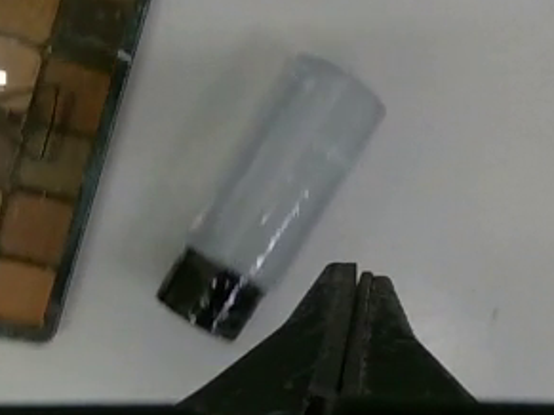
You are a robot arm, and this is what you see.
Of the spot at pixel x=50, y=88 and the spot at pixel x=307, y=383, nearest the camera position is the spot at pixel x=307, y=383.
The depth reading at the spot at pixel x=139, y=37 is 24.3 centimetres.
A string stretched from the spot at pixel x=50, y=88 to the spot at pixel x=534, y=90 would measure 17.7 centimetres.
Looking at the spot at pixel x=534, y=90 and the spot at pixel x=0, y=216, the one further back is the spot at pixel x=534, y=90.
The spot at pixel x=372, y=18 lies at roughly 26.5 centimetres from the camera.
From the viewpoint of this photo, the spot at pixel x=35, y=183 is 23.5 centimetres away.
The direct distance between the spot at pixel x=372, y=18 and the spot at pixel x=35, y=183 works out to 12.5 centimetres.
